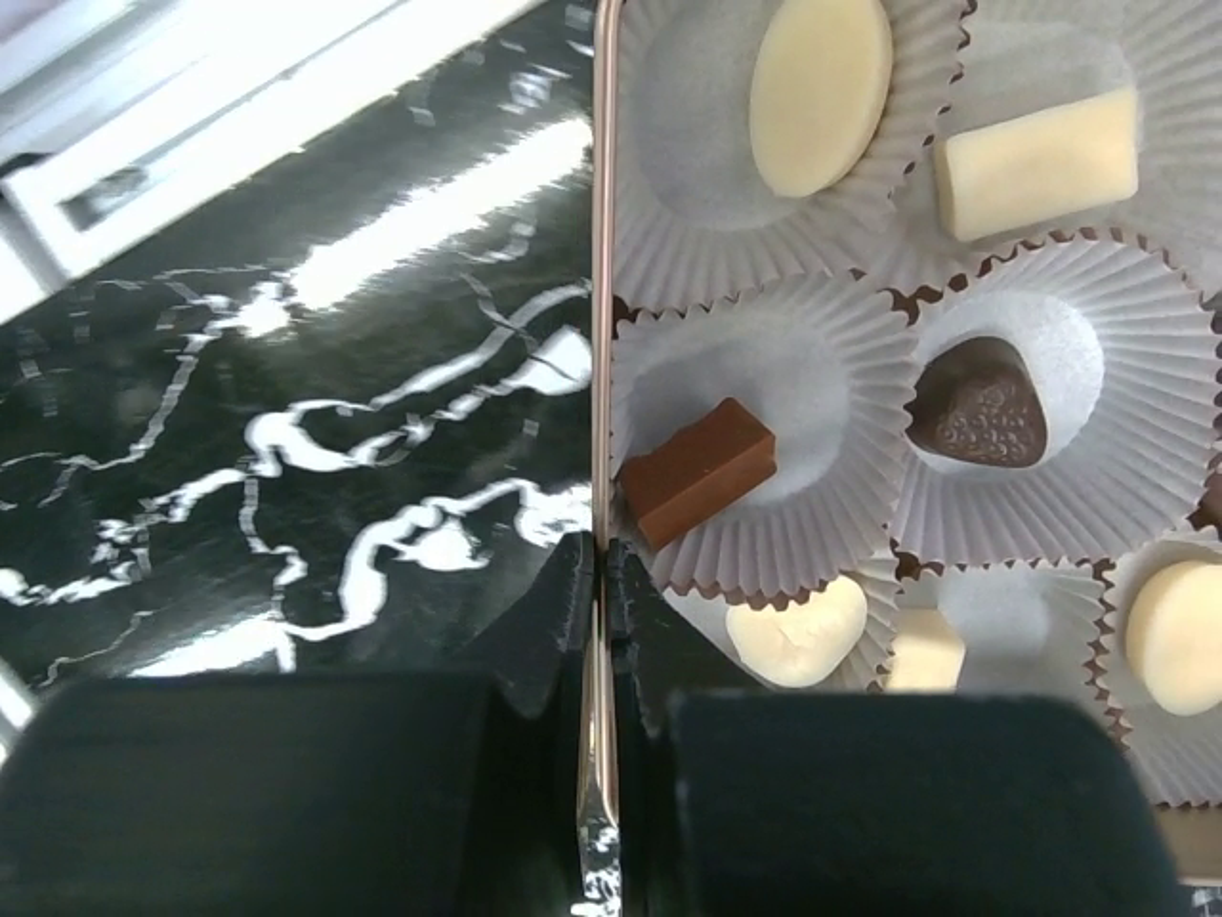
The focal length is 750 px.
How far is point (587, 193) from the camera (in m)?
0.171
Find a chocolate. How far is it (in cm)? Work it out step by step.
Pixel: (978, 415)
Endpoints: (913, 403), (1039, 403)
Apparent size = 1039 − 913 = 126 px
Actual size ≈ 2.5 cm
Depth = focal length × actual size ÷ apparent size = 750 × 2.5 ÷ 126 = 14.9 cm
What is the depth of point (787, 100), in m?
0.136
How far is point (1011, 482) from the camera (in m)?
0.164
